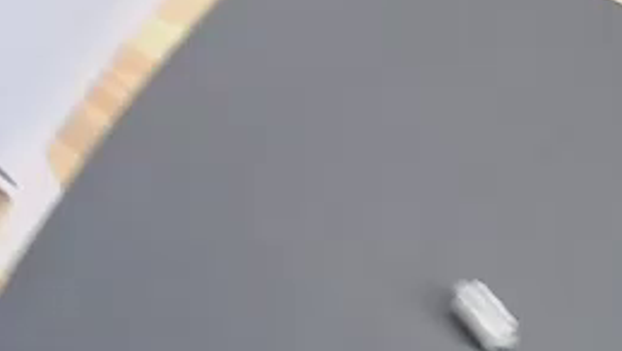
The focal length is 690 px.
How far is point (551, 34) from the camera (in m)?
0.332
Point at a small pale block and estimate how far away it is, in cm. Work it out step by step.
Pixel: (486, 311)
Edge pixels: (454, 284), (511, 347)
Span in the image = √((511 - 454)² + (347 - 284)²) = 85 px
Physical span ≈ 3.3 cm
Depth = focal length × physical span / span in the image = 690 × 3.3 / 85 = 26.8 cm
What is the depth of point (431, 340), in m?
0.271
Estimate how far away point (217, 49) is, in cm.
33.7
